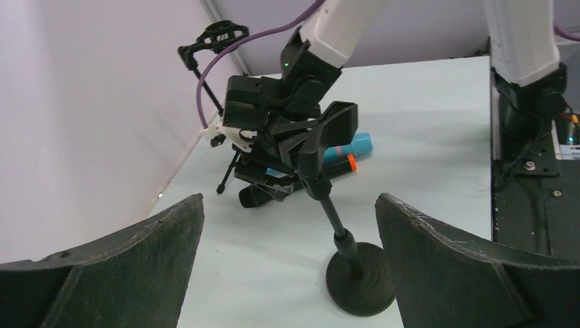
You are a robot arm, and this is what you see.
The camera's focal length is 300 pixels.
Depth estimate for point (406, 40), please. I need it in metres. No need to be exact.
Close to 0.77 m.
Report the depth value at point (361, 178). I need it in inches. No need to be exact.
Roughly 23 in from the viewpoint.
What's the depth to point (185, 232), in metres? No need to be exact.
I'd estimate 0.12 m.
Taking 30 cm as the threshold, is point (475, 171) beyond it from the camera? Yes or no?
Yes.
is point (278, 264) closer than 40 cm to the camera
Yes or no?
No.
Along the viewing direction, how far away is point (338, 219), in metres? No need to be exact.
Its depth is about 0.32 m.
